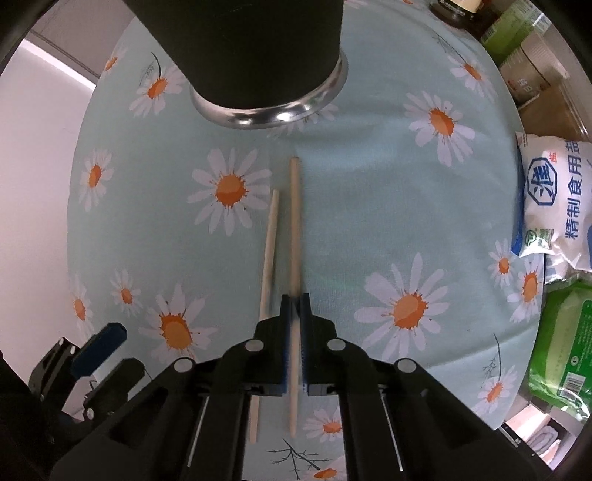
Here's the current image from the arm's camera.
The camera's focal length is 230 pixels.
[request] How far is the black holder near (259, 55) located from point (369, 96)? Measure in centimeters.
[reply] I'd say 8.3 centimeters.
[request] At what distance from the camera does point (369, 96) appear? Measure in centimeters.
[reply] Its depth is about 12.4 centimeters.
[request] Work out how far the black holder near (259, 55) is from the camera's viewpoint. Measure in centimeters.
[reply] It's 7.6 centimeters away.
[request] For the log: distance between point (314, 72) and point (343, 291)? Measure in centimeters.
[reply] Roughly 12.8 centimeters.
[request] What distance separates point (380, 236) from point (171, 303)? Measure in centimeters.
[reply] They're about 14.1 centimeters apart.
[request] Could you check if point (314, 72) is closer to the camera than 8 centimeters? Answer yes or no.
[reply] no
